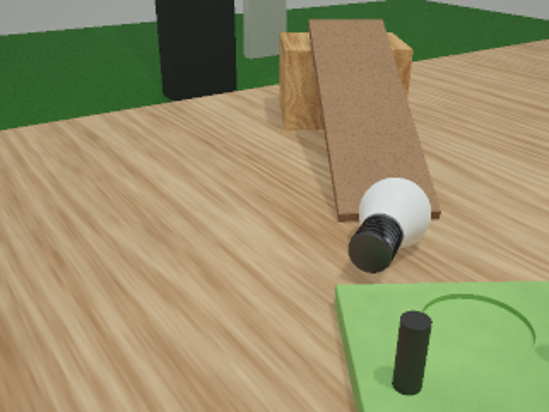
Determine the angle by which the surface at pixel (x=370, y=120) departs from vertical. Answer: Roughly 68°
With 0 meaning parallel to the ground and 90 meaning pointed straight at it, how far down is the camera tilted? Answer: Roughly 26°
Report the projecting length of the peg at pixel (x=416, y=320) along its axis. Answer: Roughly 34 millimetres
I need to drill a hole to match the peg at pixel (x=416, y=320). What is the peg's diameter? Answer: Roughly 12 millimetres
